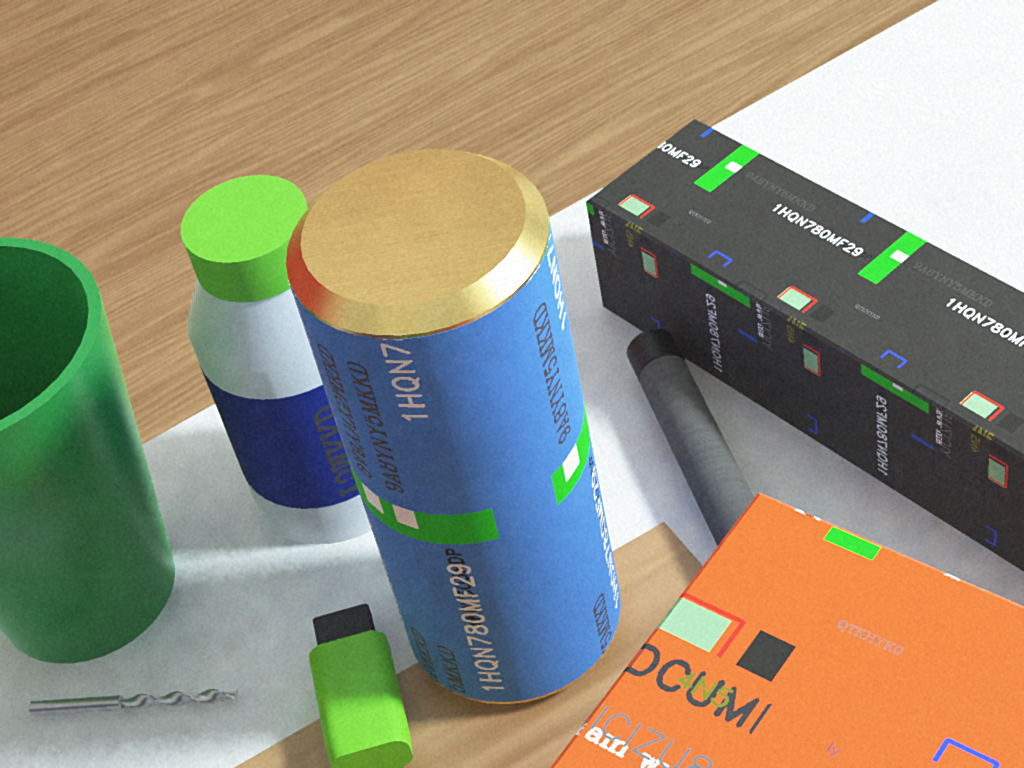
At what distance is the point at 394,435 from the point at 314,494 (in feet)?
0.349

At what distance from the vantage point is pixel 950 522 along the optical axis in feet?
1.532

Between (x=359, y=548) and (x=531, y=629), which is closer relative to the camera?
(x=531, y=629)

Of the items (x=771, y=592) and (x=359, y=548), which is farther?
(x=359, y=548)

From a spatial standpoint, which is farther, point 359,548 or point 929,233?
point 929,233

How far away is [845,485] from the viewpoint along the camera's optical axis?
482 millimetres

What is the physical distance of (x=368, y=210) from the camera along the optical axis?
0.376 m

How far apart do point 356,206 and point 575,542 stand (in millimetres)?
93

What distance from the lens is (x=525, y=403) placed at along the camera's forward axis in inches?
14.93

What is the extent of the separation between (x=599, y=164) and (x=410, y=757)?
4.425 ft

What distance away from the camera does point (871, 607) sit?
24.9 centimetres

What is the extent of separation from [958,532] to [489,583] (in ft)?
0.419

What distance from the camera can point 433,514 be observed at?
39.6cm

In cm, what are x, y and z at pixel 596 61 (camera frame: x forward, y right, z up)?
(186.0, 8.3, 31.8)

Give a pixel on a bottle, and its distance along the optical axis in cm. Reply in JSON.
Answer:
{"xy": [267, 361], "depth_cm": 44.7}

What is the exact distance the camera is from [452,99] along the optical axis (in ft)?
6.084

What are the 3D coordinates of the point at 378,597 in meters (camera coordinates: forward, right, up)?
(0.481, -0.034, -0.054)

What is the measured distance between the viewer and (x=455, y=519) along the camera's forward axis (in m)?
0.396
